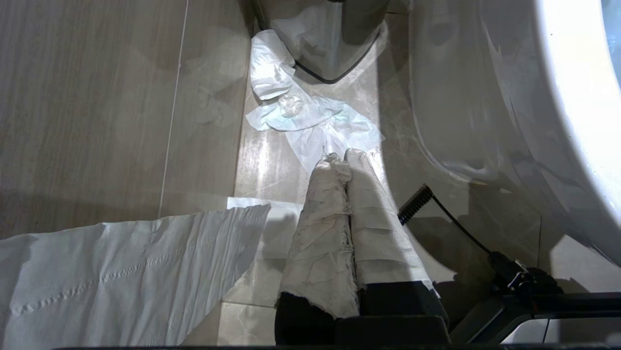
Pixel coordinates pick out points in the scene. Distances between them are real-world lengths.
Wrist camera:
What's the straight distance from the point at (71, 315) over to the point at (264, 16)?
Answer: approx 0.573m
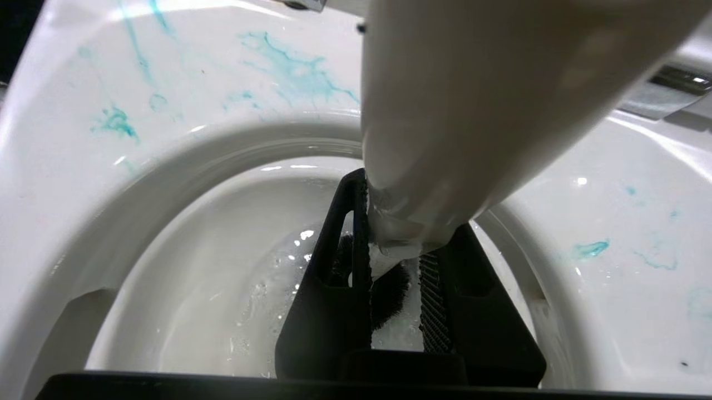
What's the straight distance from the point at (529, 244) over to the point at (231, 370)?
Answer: approx 0.259m
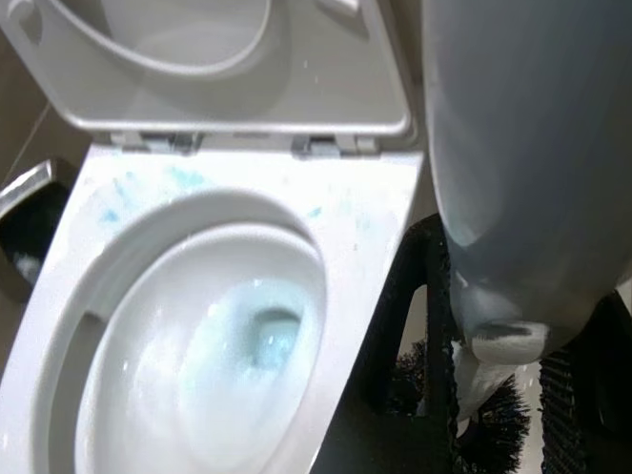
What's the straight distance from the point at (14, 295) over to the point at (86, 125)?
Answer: approx 0.287m
